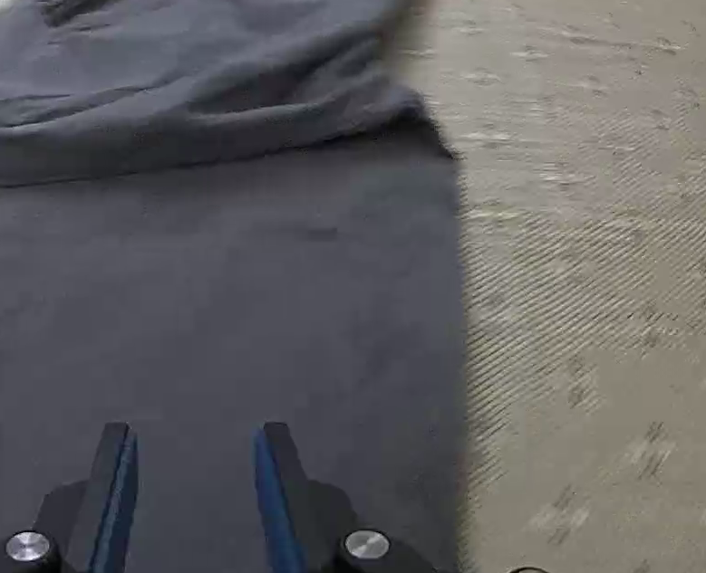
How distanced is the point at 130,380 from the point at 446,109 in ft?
0.59

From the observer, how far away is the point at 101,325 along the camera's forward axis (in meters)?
0.20

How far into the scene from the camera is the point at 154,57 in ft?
0.97

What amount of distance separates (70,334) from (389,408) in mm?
125

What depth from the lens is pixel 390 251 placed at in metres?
0.20

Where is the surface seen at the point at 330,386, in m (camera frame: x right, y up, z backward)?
(-0.007, -0.032, -0.178)

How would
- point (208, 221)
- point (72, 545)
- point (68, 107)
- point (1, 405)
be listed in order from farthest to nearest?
1. point (68, 107)
2. point (208, 221)
3. point (1, 405)
4. point (72, 545)

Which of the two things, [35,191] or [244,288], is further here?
[35,191]

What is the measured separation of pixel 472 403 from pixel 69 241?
0.589ft

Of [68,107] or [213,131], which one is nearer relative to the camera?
[213,131]

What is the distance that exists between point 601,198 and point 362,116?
0.348 feet

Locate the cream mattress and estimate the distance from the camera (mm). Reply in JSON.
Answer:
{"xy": [660, 231], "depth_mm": 201}

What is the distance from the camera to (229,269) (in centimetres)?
20.7

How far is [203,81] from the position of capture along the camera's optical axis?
23.5cm

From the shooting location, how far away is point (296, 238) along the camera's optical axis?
0.21 meters

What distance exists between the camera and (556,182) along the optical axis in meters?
0.22

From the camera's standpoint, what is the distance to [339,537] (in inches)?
3.12

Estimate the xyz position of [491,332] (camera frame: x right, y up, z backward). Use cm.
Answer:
(4.7, -1.5, -18.5)
